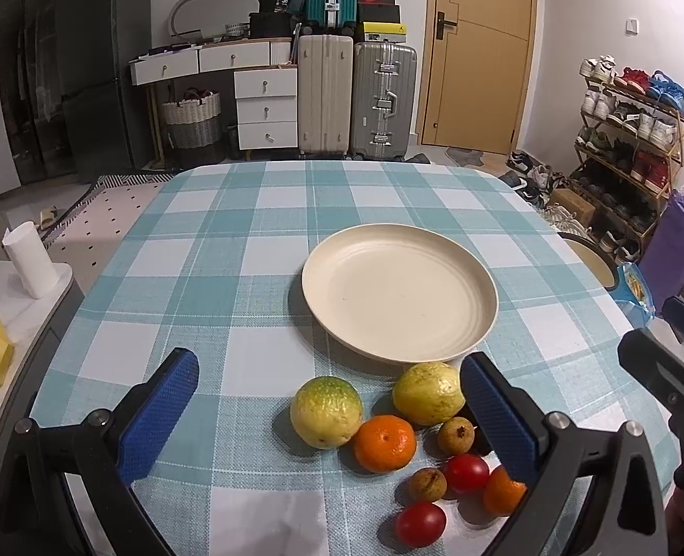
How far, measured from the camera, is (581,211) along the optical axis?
4.648ft

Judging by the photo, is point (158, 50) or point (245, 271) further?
point (158, 50)

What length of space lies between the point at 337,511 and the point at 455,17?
2.891 meters

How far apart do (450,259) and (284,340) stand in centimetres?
24.3

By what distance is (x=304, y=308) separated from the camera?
13.54 inches

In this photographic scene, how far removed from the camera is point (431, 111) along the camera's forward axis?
2.324 metres

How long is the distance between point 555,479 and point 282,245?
1.360ft

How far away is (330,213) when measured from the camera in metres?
0.501

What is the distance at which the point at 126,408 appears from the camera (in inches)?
2.52

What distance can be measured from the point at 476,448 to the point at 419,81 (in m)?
2.648

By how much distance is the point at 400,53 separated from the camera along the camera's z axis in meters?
1.520

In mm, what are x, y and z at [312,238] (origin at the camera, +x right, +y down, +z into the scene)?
(-43, -57, 447)

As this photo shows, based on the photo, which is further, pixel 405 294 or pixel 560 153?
pixel 560 153

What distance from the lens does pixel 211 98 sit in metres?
1.644

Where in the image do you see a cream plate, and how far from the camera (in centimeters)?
[398,292], 36.4 centimeters

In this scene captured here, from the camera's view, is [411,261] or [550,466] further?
[411,261]

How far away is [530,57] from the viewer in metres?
1.916

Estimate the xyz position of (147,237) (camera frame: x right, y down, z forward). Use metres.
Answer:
(-0.310, -0.062, 0.428)
